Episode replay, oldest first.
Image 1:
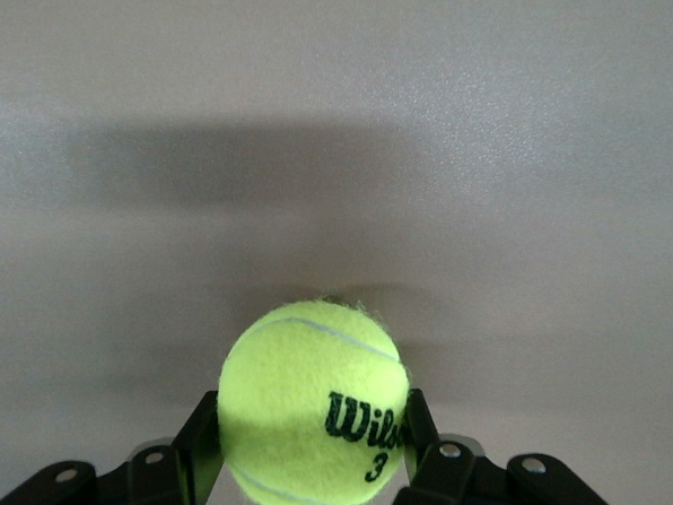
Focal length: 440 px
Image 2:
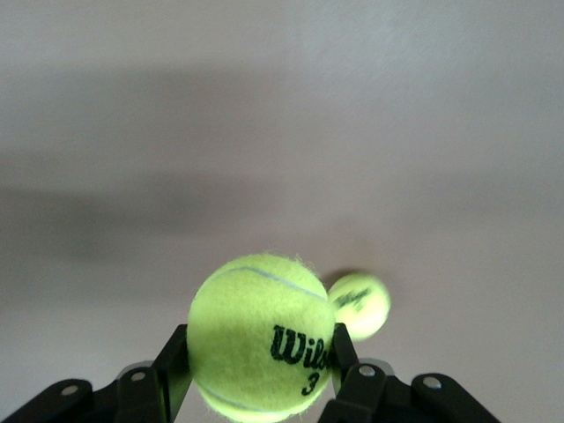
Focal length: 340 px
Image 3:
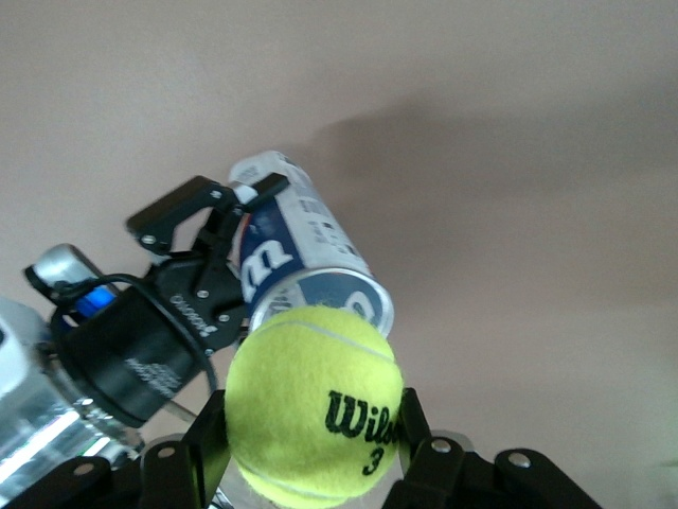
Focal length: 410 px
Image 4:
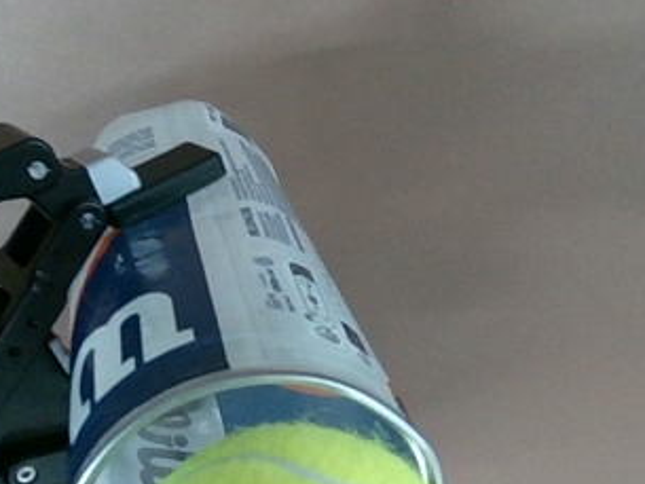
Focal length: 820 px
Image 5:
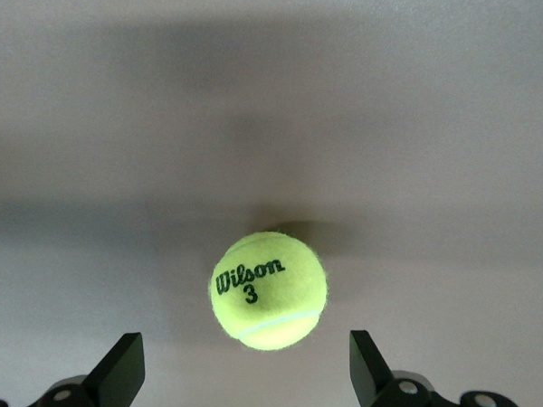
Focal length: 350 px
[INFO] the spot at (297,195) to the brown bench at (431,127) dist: 82 mm
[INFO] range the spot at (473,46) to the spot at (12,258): 330 mm
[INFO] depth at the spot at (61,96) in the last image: 198 mm
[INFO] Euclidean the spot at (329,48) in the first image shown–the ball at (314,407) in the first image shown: 121 mm
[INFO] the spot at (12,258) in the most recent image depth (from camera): 263 mm
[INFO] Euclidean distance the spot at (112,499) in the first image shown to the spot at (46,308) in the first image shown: 109 mm
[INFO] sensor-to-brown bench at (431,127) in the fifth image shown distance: 184 mm
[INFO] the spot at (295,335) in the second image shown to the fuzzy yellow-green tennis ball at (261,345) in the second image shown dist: 13 mm
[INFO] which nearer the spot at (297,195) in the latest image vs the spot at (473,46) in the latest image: The spot at (473,46) in the latest image
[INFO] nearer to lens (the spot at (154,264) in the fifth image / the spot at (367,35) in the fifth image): The spot at (367,35) in the fifth image
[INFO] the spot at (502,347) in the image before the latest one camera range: 415 mm
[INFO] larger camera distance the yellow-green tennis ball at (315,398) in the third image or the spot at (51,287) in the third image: The spot at (51,287) in the third image
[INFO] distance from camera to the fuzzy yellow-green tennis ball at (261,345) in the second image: 121 mm
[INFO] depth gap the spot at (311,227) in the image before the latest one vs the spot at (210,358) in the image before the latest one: 239 mm
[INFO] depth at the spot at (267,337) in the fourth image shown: 174 mm
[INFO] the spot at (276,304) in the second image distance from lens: 128 mm
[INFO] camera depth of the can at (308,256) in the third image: 210 mm
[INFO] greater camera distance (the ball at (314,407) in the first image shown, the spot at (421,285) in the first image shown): The spot at (421,285) in the first image shown
